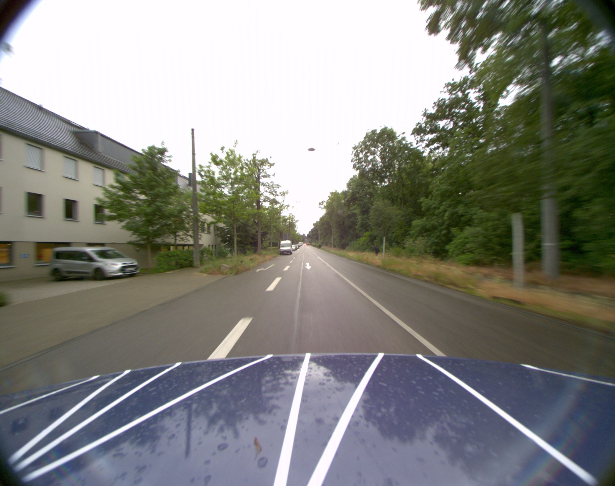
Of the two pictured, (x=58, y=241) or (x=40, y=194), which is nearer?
(x=40, y=194)

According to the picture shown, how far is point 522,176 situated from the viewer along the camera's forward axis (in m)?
5.52

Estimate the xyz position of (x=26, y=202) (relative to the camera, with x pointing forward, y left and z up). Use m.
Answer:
(12.25, 16.02, 2.45)

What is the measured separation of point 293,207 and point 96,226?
32.3m

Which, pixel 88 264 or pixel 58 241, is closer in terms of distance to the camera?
pixel 88 264

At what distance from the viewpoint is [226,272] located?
12818mm

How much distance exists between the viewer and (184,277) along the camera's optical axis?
1228 centimetres

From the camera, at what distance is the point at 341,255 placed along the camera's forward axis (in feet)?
102

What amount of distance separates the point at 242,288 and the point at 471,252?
17.2 m

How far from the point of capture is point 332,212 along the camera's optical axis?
233 feet

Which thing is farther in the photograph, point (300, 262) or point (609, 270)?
point (300, 262)

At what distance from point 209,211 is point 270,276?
26.4ft

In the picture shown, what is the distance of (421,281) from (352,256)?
51.2 ft

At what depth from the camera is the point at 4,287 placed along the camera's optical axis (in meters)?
10.5

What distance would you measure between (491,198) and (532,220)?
9.58 meters

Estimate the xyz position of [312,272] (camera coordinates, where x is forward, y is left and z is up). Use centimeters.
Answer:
(1310, -22, -163)

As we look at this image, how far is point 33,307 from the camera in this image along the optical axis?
21.5 ft

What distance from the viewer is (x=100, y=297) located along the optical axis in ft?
25.4

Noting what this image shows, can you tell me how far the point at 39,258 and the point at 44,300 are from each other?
9.03 metres

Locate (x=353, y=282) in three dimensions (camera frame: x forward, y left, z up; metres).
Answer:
(9.52, -1.96, -1.63)

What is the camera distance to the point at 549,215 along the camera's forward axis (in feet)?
28.6

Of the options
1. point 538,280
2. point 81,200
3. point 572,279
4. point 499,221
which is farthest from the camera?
point 81,200

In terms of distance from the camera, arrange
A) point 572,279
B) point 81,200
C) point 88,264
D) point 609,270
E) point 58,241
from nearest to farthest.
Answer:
point 609,270 < point 572,279 < point 88,264 < point 58,241 < point 81,200
